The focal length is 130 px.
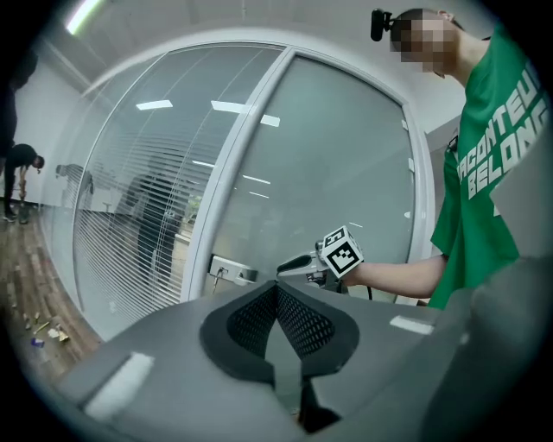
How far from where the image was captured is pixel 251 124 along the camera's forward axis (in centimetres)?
43.1

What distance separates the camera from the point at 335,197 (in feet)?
1.55

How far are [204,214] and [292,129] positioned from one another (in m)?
0.47

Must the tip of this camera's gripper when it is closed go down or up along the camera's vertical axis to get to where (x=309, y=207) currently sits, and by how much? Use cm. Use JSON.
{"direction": "up", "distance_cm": 9.3}

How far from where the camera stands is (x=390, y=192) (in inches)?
19.60

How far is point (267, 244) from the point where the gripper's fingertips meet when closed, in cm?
33.8

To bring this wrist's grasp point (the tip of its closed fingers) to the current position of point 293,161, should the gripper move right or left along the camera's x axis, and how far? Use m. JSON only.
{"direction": "right", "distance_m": 0.056}

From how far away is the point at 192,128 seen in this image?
0.41 meters

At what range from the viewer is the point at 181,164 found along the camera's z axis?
402 millimetres

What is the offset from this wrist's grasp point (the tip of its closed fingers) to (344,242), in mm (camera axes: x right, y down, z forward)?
(127, -6, 131)

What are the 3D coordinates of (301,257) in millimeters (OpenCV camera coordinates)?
(63, 101, 324)

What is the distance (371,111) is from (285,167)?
0.69 metres

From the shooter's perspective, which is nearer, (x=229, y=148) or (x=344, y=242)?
(x=344, y=242)

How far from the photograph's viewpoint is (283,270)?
318 mm

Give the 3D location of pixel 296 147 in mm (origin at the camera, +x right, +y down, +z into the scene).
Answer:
(80, -282, 472)

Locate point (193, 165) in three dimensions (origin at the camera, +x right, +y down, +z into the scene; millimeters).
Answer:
(-302, -194, 406)

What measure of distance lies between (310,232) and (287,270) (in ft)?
0.63

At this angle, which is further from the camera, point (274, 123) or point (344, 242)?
point (274, 123)

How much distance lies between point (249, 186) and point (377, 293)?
728 mm

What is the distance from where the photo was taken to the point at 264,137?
46.3cm

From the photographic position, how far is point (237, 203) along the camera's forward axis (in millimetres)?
443

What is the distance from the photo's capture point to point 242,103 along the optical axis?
433 millimetres

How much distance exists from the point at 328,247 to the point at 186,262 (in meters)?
0.44

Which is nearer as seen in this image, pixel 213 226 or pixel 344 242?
pixel 344 242

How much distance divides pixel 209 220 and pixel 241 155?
0.25 m
